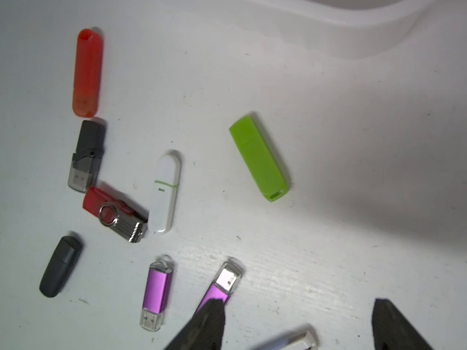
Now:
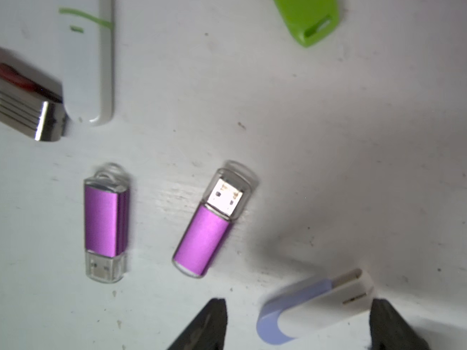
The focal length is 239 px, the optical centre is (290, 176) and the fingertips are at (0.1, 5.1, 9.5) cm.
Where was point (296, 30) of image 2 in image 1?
[265, 195]
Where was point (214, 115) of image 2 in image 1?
[224, 231]
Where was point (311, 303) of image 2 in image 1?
out of view
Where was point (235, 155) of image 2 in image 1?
[234, 254]
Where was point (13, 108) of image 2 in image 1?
[122, 225]
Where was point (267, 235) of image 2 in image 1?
[250, 305]
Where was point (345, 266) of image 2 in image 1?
[297, 328]
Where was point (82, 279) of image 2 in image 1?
[136, 327]
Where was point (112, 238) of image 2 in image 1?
[159, 300]
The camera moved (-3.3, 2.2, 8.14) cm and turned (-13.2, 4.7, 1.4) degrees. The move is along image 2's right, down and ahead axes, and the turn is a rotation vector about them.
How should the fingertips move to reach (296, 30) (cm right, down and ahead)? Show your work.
Same point in image 1: (265, 195)
Lens distortion: small, but non-square pixels can throw off triangulation
Depth by eye ≈ 8.2 cm
Right of the camera ≈ 0.2 cm
Down from the camera ≈ -4.7 cm
Offset = (right, down, depth) − fingertips = (0.2, -4.7, 8.2) − (0.1, 5.1, 9.5) = (0.1, -9.8, -1.3) cm
Between the fingers? no
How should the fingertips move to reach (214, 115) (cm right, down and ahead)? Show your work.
Same point in image 1: (224, 231)
Lens distortion: small, but non-square pixels can throw off triangulation
Depth by eye ≈ 9.9 cm
Right of the camera = (x − centre x) × depth ÷ focal length = (214 − 290) × 9.9 ÷ 239 = -3.1 cm
Down from the camera = (y − centre y) × depth ÷ focal length = (115 − 176) × 9.9 ÷ 239 = -2.5 cm
Offset = (right, down, depth) − fingertips = (-3.1, -2.5, 9.9) − (0.1, 5.1, 9.5) = (-3.2, -7.6, 0.4) cm
Between the fingers? no
